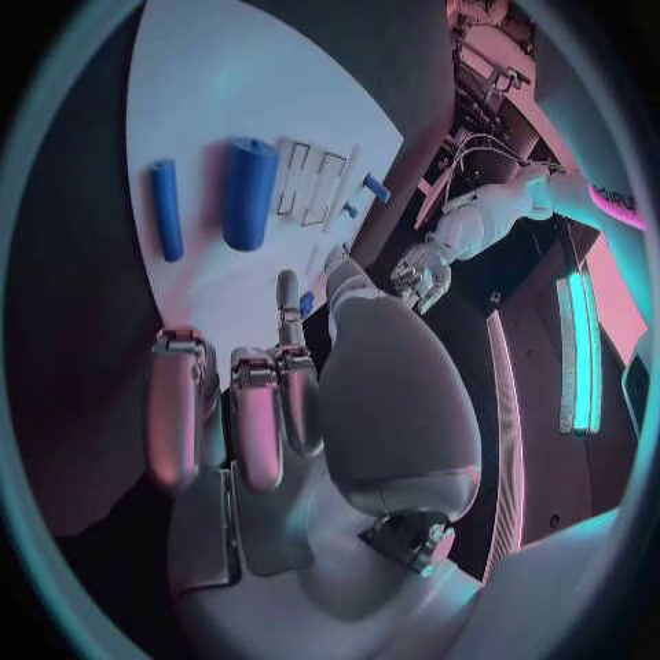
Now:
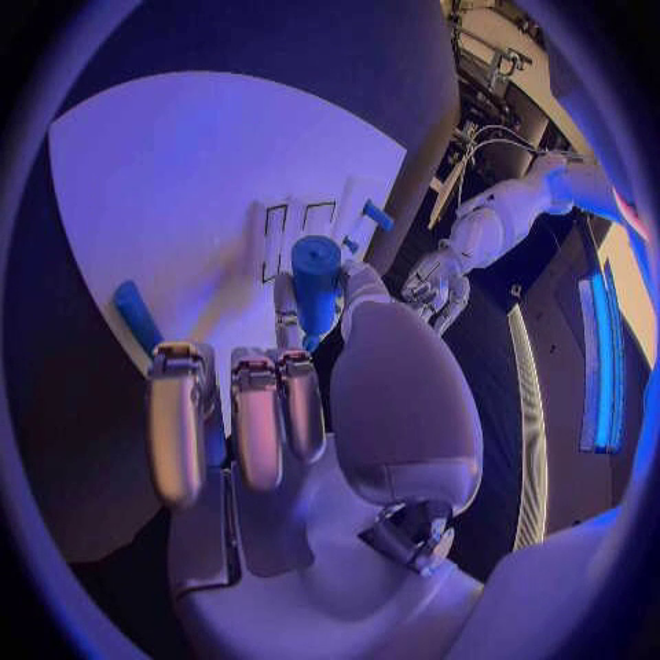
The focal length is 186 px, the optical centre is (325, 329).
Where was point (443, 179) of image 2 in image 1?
[431, 182]
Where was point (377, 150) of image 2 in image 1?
[380, 130]
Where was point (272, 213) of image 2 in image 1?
[297, 148]
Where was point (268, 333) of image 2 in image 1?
[269, 280]
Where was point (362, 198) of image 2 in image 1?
[363, 171]
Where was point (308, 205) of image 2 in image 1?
[326, 152]
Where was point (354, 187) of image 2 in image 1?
[358, 157]
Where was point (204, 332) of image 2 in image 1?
[214, 251]
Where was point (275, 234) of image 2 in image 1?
[296, 170]
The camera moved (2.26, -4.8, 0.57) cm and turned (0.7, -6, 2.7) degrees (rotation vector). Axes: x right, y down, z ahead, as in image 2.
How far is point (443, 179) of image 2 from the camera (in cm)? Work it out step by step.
In image 1: (431, 182)
Lens distortion: too large to triangulate
Depth by eye ≈ 121.9 cm
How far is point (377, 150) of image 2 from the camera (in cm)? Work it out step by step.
In image 1: (380, 130)
Lens distortion: too large to triangulate
Depth by eye ≈ 19.0 cm
